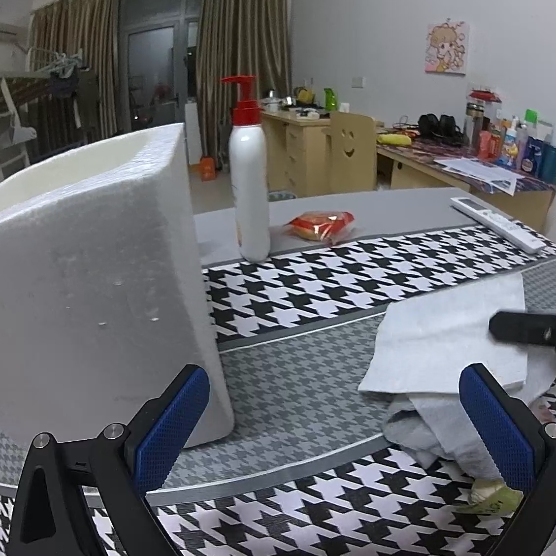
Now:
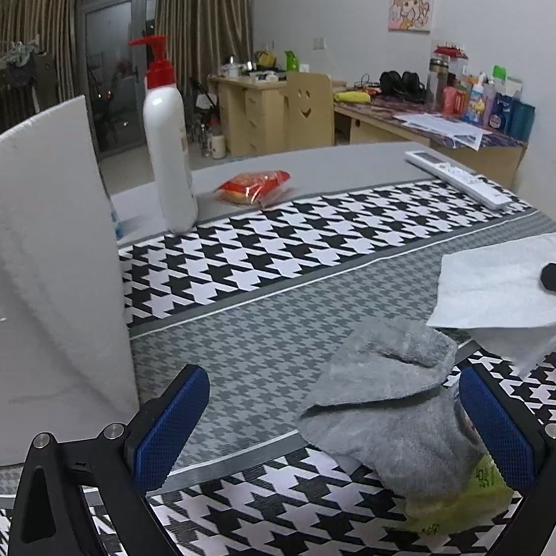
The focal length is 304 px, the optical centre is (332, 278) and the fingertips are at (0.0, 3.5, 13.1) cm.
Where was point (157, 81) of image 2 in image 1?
[244, 119]
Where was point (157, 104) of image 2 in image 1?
[246, 141]
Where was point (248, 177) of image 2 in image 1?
[317, 216]
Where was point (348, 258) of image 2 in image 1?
[412, 294]
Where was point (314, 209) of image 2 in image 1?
[377, 249]
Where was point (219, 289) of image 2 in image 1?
[301, 315]
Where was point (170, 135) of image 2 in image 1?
[256, 171]
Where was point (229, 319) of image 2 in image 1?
[314, 341]
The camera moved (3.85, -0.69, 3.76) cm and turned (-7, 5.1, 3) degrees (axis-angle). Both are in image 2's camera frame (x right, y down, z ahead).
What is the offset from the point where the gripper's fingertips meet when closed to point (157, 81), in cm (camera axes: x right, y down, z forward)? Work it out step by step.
Match in image 1: (244, 119)
Lens distortion: too large to triangulate
Estimated depth ~ 19.2 cm
Right of the camera ~ -15.5 cm
Down from the camera ~ -17.3 cm
Offset = (right, down, depth) - fingertips = (-15.5, -17.3, 19.2) - (0.0, 3.5, 13.1) = (-15.5, -20.8, 6.1) cm
Would closing now pinch that exact spot? no
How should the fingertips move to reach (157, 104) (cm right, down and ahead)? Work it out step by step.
Match in image 1: (246, 141)
Lens distortion: too large to triangulate
Estimated depth ~ 19.6 cm
Right of the camera ~ -14.9 cm
Down from the camera ~ -14.8 cm
Offset = (right, down, depth) - fingertips = (-14.9, -14.8, 19.6) - (0.0, 3.5, 13.1) = (-14.9, -18.3, 6.5) cm
Would closing now pinch that exact spot? no
